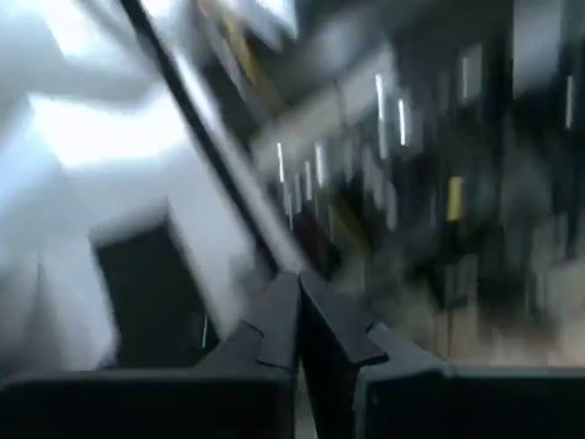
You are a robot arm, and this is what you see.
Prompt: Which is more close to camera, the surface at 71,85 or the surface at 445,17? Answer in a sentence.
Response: In the depth comparison of the surface at 71,85 and the surface at 445,17, the closer one is the surface at 71,85.

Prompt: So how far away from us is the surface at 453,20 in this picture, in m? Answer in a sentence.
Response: Judging by eye, the surface at 453,20 is 2.31 metres from the camera.

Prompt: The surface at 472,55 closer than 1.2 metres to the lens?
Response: no

